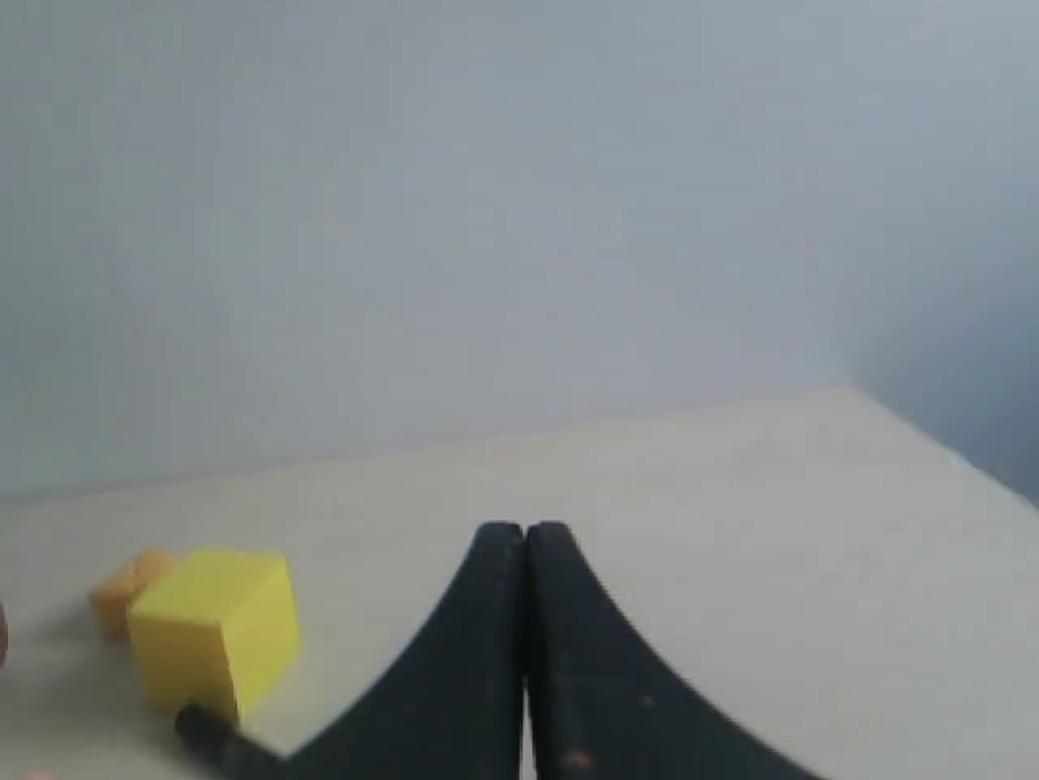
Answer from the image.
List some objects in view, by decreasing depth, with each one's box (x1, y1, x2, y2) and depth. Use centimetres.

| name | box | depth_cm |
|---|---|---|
| orange block | [91, 548, 179, 640] | 49.2 |
| yellow cube | [128, 548, 300, 722] | 40.8 |

